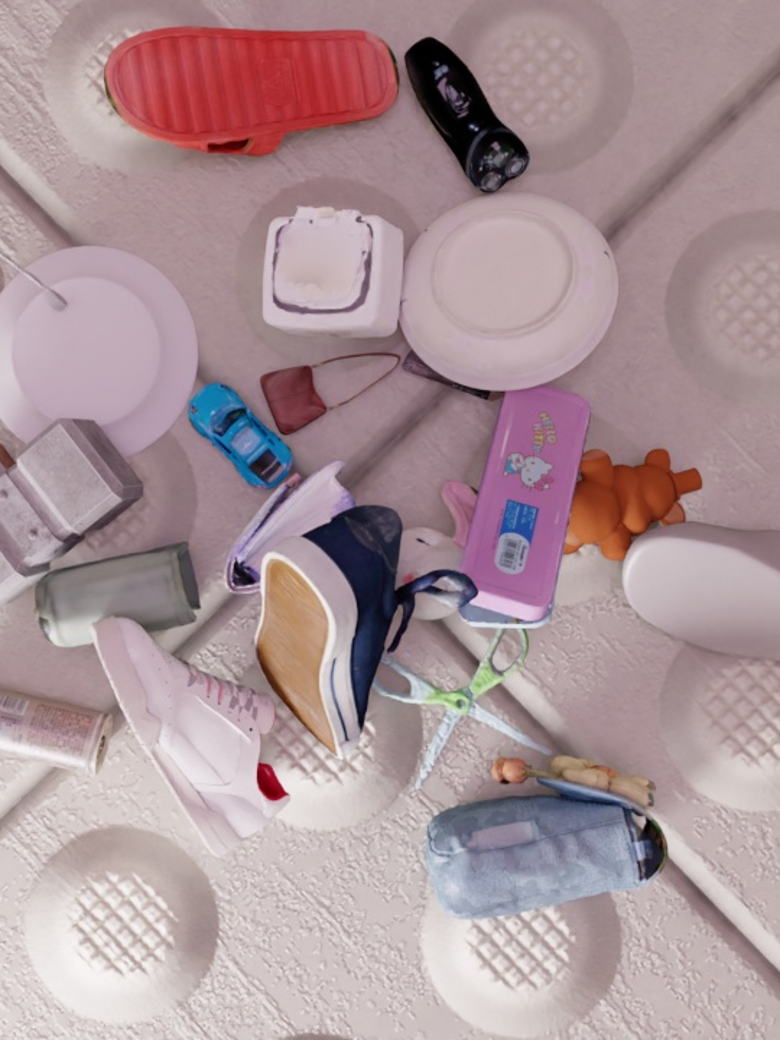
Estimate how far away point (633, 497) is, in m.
1.070
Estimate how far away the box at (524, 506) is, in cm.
104.8
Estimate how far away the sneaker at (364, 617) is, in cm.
101.6
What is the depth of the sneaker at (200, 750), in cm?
106.5
